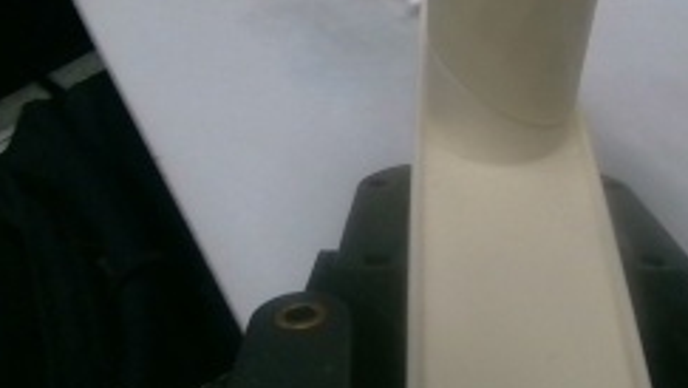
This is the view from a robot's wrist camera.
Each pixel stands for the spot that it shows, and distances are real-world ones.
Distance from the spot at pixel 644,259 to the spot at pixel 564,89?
3.0 cm
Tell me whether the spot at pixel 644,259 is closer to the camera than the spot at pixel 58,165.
yes
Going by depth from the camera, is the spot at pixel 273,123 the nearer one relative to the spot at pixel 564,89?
no
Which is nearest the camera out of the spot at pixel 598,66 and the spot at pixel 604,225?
the spot at pixel 604,225
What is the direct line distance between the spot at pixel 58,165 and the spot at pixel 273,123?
15.6 cm
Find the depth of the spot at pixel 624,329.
7.0 cm
